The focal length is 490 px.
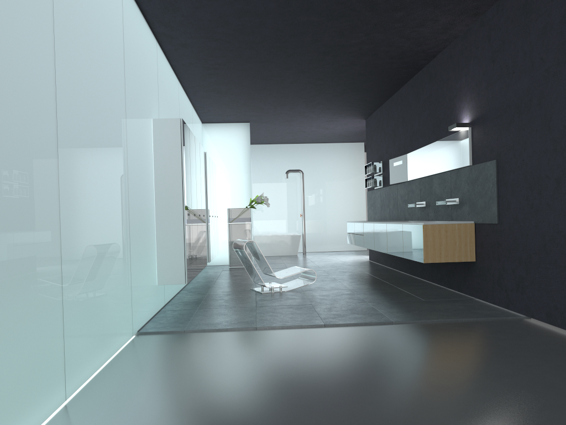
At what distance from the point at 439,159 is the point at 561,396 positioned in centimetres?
525

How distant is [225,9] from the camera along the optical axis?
6.02 m

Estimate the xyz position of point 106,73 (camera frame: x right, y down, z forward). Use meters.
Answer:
(-1.62, -1.38, 4.51)

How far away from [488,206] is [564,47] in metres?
2.19

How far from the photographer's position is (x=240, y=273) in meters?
11.1

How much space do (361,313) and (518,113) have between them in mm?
2970

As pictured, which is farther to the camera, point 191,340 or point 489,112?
point 489,112

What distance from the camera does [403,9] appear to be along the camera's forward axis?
6.18 m

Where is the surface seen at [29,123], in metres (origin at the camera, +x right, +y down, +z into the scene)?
(-1.51, -0.59, 2.91)

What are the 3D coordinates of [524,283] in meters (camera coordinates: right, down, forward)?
(2.76, 0.68, 5.60)

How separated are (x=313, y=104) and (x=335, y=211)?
6386 millimetres

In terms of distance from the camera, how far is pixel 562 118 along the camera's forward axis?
190 inches

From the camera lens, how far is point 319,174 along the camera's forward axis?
17010 mm

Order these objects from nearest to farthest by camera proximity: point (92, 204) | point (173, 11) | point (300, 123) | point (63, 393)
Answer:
point (63, 393)
point (92, 204)
point (173, 11)
point (300, 123)

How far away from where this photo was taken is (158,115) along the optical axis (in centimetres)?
696

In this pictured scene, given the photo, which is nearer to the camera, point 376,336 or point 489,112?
point 376,336

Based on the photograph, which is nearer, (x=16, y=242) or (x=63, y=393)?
(x=16, y=242)

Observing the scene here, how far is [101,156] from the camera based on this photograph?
4287mm

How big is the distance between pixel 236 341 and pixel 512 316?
318 centimetres

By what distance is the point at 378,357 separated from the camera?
421 centimetres

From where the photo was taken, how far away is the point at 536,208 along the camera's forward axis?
17.5 ft

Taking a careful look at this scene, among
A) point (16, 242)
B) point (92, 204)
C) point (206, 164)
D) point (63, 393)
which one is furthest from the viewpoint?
point (206, 164)

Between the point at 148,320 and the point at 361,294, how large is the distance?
3.26 m
